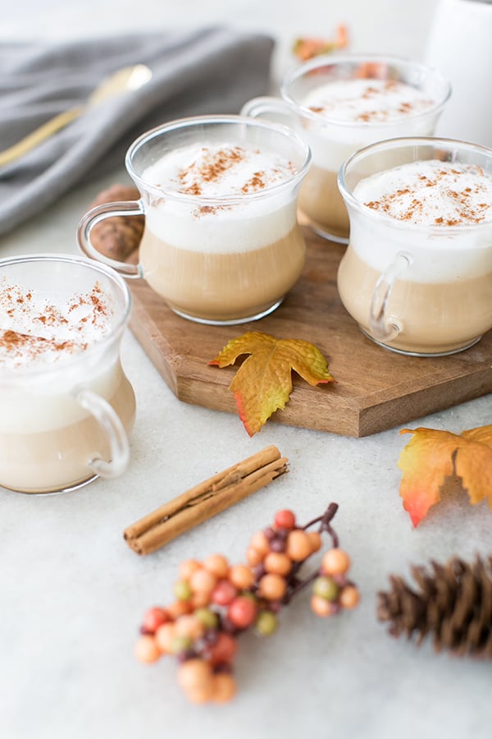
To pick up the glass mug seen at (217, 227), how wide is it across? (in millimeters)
Roughly 93mm.

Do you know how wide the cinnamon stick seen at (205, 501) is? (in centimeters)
Roughly 1.3cm.

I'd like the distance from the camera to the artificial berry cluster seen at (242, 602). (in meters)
Roughly 0.433m.

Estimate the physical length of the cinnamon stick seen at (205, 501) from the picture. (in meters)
Roughly 0.071m.

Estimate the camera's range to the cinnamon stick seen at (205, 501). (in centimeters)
Roughly 48.8cm.

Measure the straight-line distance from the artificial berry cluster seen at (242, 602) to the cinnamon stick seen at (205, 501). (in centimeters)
Roughly 6.4cm.

